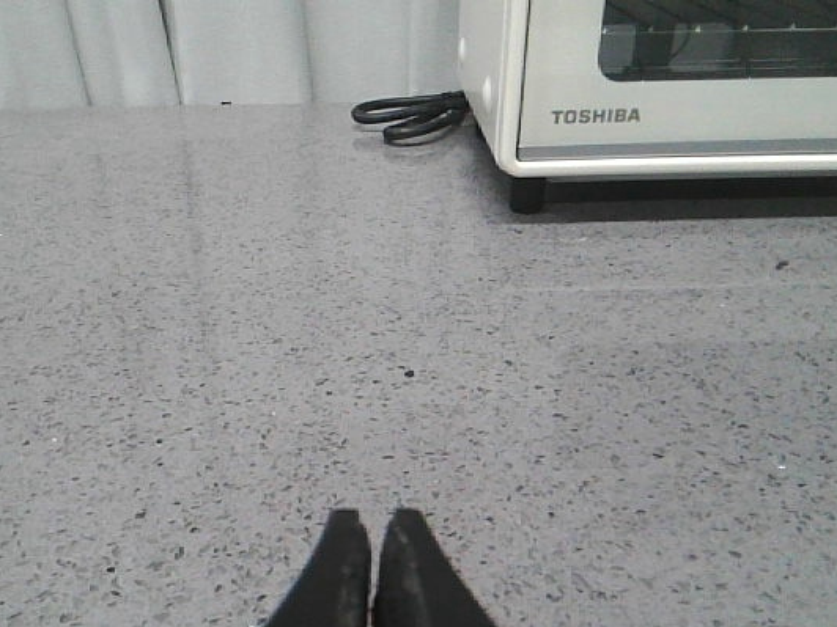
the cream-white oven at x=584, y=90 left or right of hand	right
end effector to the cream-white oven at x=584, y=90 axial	10.9 inches
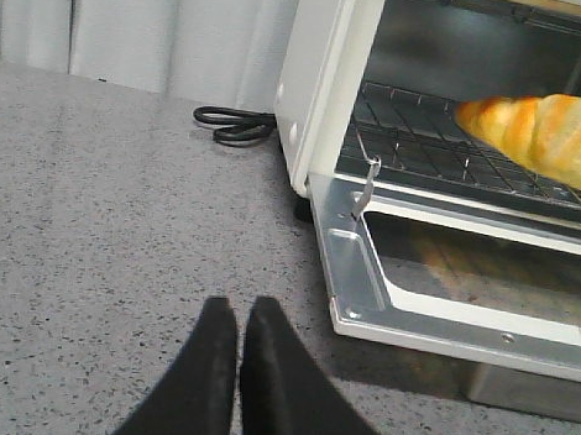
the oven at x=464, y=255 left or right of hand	right
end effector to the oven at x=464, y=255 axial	11.6 inches
